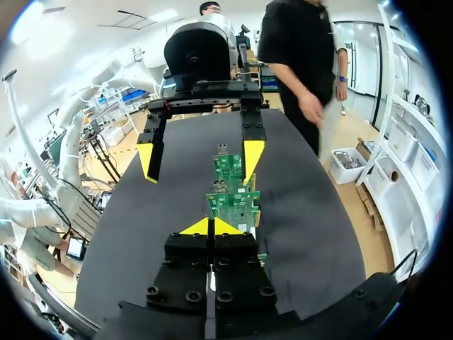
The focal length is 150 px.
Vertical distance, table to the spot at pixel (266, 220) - 0.0cm
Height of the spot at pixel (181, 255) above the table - 20.6cm
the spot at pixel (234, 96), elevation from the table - 23.7cm
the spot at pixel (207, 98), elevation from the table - 23.9cm
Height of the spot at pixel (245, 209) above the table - 10.9cm
